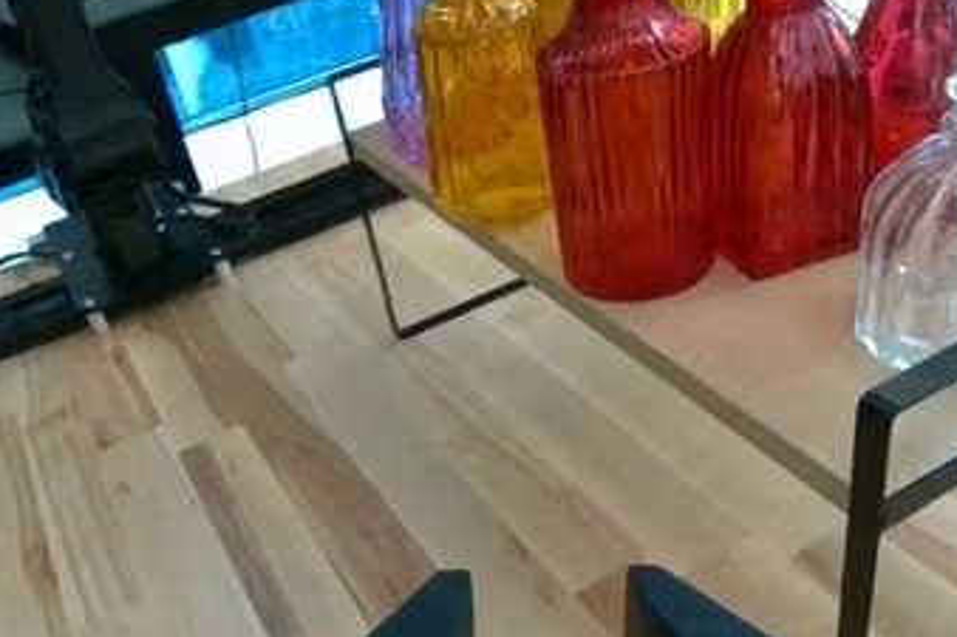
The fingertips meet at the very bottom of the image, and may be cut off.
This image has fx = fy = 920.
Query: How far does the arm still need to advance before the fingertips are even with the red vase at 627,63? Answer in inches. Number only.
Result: 9.1
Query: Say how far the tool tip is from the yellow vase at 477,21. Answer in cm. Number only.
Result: 32.4
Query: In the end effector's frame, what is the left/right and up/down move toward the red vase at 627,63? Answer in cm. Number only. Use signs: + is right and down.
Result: (+4.3, -6.9)
